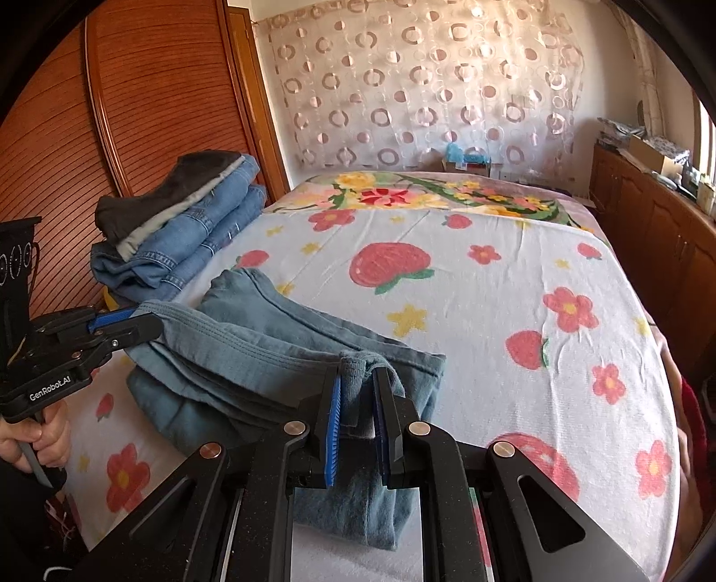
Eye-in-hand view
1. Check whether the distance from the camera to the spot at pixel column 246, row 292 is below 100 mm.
No
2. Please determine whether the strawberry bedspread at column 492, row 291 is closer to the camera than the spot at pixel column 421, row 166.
Yes
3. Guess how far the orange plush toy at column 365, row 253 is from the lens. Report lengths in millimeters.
Can't see any orange plush toy
